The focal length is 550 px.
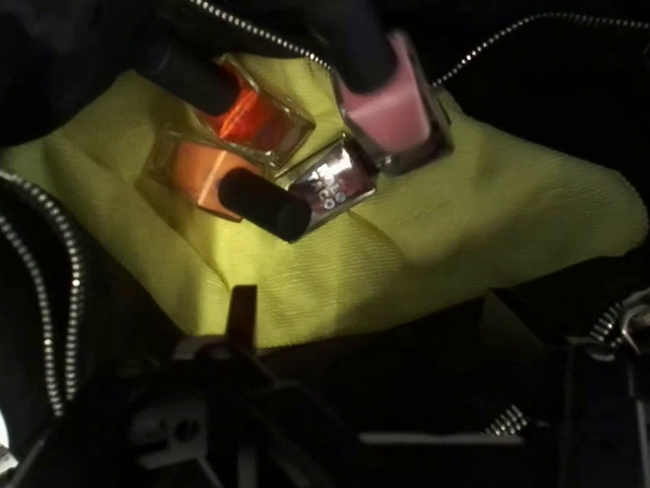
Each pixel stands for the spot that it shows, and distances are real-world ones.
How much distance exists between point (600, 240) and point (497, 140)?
0.057m

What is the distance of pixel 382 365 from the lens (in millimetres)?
212

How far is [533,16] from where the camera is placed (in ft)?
0.647

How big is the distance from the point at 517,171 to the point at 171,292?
148mm

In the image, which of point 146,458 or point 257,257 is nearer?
point 146,458

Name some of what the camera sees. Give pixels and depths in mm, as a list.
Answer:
- orange bottle (199, 172): 211 mm
- pink bottle (392, 116): 197 mm
- metal zip (76, 286): 132 mm
- yellow cloth (501, 196): 231 mm
- red bottle (249, 116): 204 mm
- dark bottle (330, 181): 220 mm

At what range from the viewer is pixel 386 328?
0.795 ft

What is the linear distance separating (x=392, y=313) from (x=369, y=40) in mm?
116

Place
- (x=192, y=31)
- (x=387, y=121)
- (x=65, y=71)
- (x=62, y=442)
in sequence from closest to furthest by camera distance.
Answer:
(x=62, y=442), (x=65, y=71), (x=192, y=31), (x=387, y=121)

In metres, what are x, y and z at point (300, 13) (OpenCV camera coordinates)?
(-0.008, -0.077, 0.183)

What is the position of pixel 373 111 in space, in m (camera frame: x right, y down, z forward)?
(0.016, -0.046, 0.194)

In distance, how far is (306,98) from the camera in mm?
231

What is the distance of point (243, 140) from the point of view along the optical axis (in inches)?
8.24

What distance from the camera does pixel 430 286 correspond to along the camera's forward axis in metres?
0.244

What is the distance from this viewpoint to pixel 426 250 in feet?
0.790

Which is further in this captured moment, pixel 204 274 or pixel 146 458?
pixel 204 274

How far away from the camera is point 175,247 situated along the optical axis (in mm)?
230

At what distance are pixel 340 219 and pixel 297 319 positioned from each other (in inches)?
1.85
